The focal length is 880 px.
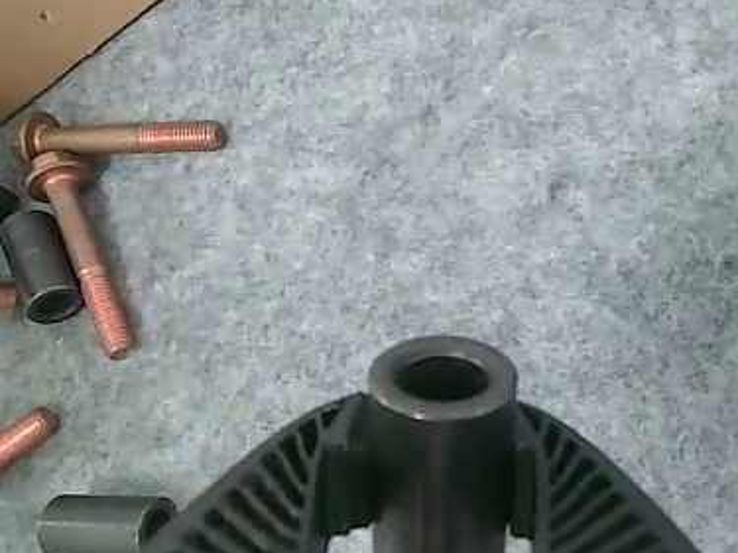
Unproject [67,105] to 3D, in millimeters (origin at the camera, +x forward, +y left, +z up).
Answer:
(336, 106, 61)

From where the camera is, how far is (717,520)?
200 millimetres

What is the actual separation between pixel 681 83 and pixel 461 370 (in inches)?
5.98

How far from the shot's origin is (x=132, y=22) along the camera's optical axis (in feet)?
1.105

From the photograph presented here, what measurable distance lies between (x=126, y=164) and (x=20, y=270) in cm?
4.8

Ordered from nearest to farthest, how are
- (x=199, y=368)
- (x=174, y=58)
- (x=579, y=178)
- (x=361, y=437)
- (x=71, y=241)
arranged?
1. (x=361, y=437)
2. (x=579, y=178)
3. (x=199, y=368)
4. (x=71, y=241)
5. (x=174, y=58)

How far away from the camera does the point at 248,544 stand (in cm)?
10.0

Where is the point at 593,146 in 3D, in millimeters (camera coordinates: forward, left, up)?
(244, -63, 37)

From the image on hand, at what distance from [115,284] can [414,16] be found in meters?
0.127

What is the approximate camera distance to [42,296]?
28.9 cm

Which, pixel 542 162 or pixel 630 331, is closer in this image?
pixel 630 331

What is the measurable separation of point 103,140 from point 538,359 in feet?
0.544

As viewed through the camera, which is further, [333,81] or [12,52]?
[12,52]

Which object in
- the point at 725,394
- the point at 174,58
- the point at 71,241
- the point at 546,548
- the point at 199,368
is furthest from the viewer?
the point at 174,58

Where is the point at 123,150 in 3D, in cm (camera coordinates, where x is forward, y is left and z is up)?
(30.9, 8.0, 4.2)

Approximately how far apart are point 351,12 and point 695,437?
17.6 cm

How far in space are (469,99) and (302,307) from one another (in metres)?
0.080

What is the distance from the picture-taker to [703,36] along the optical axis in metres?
0.241

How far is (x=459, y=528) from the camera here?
0.120 m

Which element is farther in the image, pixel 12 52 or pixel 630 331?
pixel 12 52

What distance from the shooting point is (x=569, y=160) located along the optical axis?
0.246 metres

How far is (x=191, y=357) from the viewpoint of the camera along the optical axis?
10.89 inches

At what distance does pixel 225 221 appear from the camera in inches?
11.37
